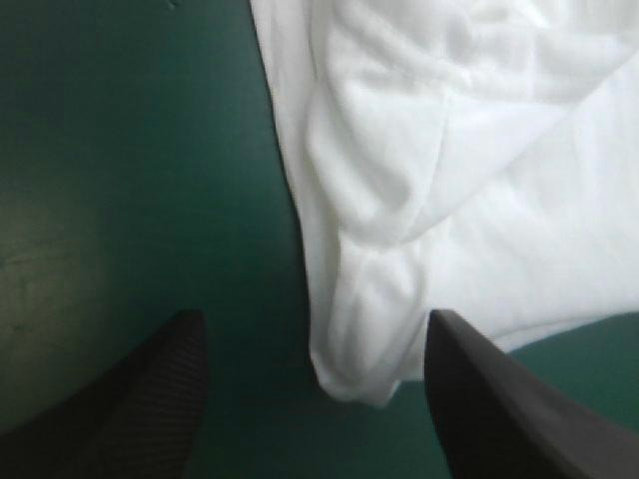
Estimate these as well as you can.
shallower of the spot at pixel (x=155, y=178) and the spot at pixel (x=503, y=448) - The spot at pixel (x=503, y=448).
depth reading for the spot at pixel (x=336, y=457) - 148 mm.
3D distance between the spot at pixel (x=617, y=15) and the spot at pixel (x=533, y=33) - 33 mm.
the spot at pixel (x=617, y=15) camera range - 150 mm.
